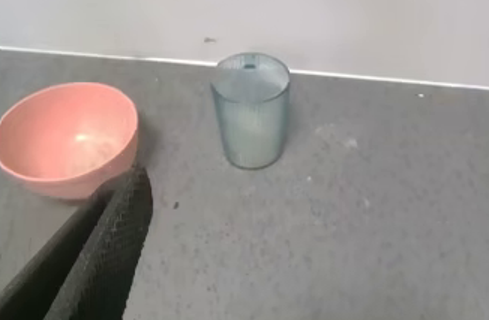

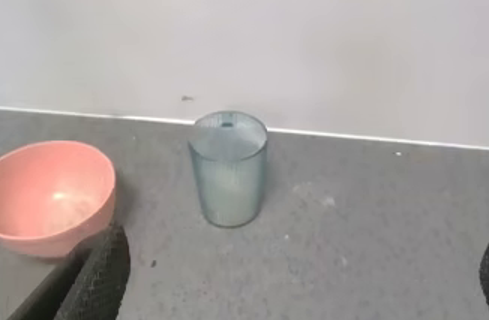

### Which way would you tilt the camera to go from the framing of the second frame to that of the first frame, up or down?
down

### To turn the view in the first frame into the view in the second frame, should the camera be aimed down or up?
up

